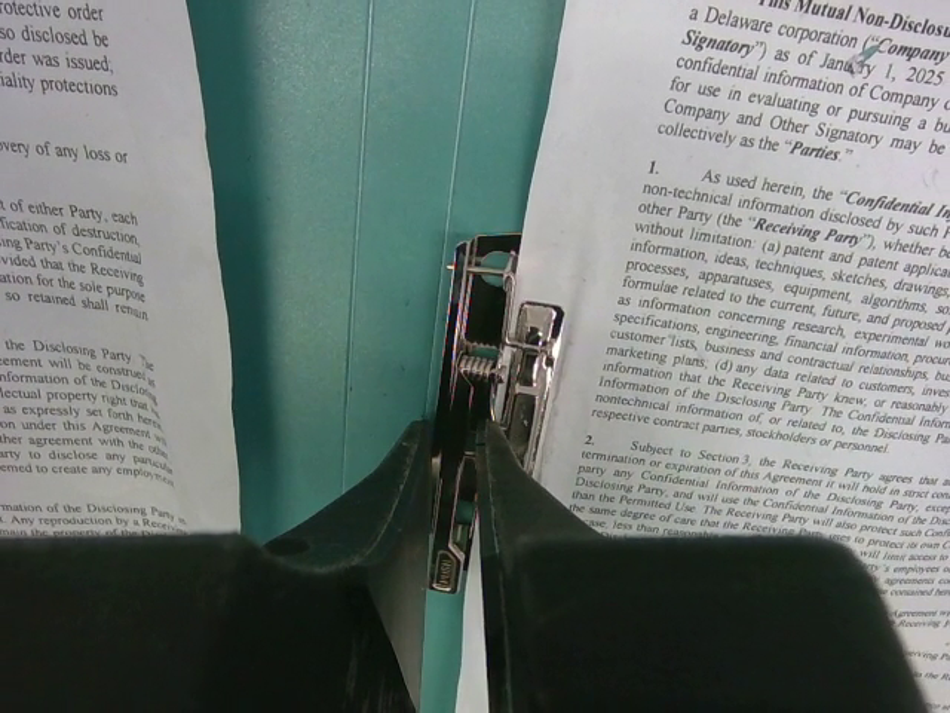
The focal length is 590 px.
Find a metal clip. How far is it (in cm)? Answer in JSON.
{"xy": [499, 355], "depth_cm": 14.0}
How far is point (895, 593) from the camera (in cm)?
18.2
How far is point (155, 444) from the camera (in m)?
0.155
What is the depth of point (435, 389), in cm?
15.1
